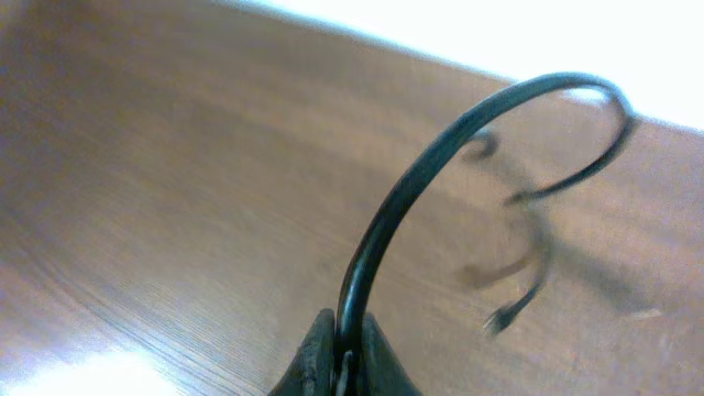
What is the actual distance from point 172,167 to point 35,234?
182 mm

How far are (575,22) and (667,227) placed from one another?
0.614 ft

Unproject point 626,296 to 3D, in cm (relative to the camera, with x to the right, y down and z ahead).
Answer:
(22.7, 8.1, 28.9)

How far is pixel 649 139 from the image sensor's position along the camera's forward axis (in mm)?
318

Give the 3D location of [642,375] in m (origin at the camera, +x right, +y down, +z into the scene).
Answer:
(0.226, 0.137, 0.272)

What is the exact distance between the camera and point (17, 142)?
457 millimetres

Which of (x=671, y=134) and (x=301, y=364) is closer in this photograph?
(x=301, y=364)

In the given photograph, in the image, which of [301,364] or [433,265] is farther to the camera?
[433,265]

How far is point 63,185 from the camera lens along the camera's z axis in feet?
1.390

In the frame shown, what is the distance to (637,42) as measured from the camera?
0.924 ft

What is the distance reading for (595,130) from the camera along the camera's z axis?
329 mm

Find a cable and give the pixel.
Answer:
(387, 204)

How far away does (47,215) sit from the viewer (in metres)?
0.416

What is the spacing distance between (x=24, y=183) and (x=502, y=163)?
1.815 feet

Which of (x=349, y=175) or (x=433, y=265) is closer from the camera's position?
(x=433, y=265)

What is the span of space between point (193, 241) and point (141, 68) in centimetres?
24.7

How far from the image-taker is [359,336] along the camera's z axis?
8.1 cm

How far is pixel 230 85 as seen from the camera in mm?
419
